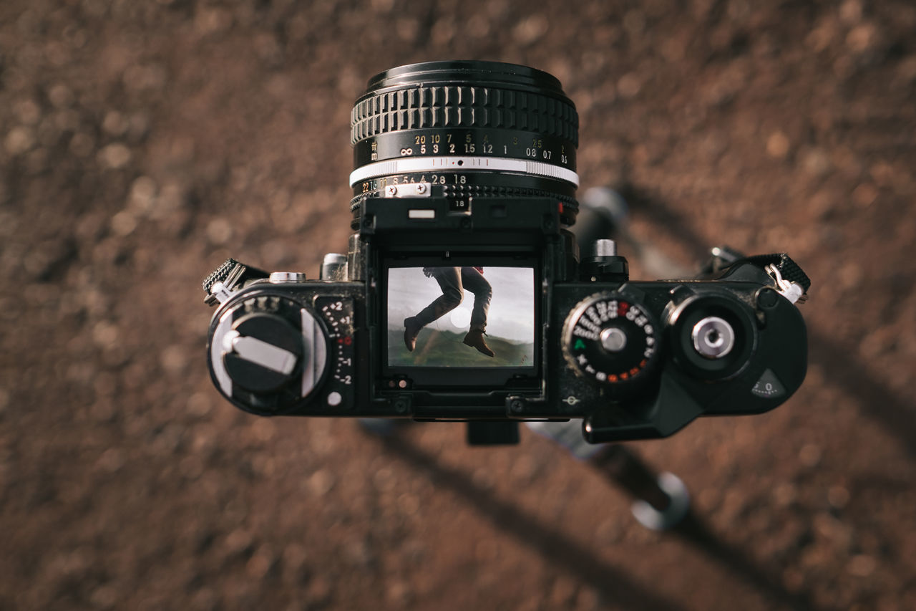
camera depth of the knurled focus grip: 21.7 cm
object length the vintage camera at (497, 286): 14.8 cm
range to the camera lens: 21.7 cm
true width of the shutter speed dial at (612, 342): 2.5 cm
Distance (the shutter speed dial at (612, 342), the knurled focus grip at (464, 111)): 6.9 cm
